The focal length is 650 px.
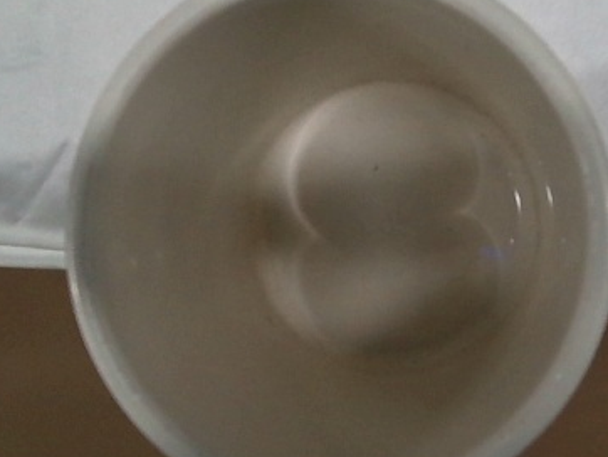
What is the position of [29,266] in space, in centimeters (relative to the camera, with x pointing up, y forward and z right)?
(-1.9, 35.0, -13.8)

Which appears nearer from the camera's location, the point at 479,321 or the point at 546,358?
the point at 546,358

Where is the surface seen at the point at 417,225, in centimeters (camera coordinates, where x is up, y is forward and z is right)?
(0.1, 18.1, 3.2)

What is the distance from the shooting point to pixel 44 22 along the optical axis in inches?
12.82

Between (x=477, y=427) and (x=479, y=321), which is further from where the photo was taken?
(x=479, y=321)

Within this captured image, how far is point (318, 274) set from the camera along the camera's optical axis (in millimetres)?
188

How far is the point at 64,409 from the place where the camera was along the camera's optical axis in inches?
14.78

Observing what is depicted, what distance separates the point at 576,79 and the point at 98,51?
22.0cm

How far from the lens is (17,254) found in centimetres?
34.9

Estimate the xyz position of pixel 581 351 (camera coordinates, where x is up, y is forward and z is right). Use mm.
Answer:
(-21, 105, 47)

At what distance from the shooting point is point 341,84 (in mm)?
176

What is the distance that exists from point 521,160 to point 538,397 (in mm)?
80

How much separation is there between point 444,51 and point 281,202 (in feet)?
0.22

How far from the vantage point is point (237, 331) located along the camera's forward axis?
0.531 ft

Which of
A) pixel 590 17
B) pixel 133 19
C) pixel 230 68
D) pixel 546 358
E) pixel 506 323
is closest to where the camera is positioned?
pixel 546 358

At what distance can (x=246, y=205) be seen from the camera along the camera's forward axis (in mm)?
181

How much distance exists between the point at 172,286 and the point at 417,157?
0.247ft

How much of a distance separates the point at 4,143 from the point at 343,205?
0.723 feet

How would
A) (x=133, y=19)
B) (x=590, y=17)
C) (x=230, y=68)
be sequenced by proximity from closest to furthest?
(x=230, y=68), (x=590, y=17), (x=133, y=19)

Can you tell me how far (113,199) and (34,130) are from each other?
227mm

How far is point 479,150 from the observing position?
6.87 inches

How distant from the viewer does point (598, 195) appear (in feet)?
0.34
